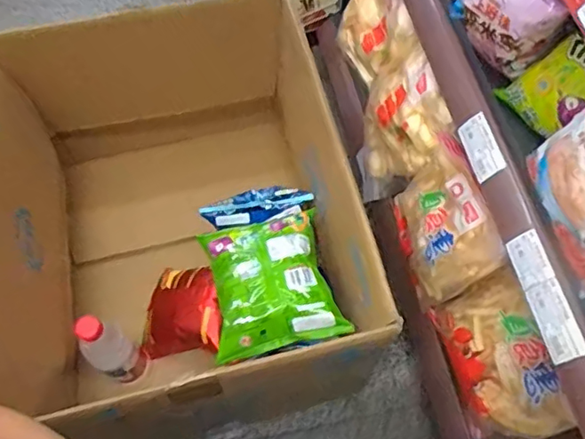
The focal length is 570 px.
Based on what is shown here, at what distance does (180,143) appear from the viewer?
1.129m

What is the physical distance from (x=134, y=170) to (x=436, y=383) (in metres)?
0.695

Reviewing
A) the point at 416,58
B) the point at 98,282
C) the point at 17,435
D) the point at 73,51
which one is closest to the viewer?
the point at 17,435

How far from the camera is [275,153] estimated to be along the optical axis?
1147 mm

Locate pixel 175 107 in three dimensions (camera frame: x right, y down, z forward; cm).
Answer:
(-21.5, -20.7, 104.2)

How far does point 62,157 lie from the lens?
1080 millimetres

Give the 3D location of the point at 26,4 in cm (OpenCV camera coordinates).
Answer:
(-66.7, -53.8, 142.0)

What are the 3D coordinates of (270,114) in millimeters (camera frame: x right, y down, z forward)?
(-42, -205, 1105)

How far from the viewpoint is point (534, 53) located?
590 millimetres

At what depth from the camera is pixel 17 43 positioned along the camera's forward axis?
847 millimetres

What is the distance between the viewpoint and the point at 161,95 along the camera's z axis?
40.01 inches

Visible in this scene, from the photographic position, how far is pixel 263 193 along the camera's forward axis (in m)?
0.875

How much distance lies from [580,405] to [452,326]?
9.23 inches

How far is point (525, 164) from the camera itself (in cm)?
59.8

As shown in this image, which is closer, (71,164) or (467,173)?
(467,173)

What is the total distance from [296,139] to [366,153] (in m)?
0.228

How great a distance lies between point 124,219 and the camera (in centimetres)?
113.3

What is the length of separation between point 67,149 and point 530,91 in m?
0.827

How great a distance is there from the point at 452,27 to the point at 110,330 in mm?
605

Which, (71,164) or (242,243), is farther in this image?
(71,164)

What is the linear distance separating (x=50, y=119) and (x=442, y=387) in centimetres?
82.1

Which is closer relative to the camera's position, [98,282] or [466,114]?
[466,114]

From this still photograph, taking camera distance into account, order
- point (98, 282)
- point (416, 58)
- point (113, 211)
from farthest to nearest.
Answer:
point (113, 211)
point (98, 282)
point (416, 58)
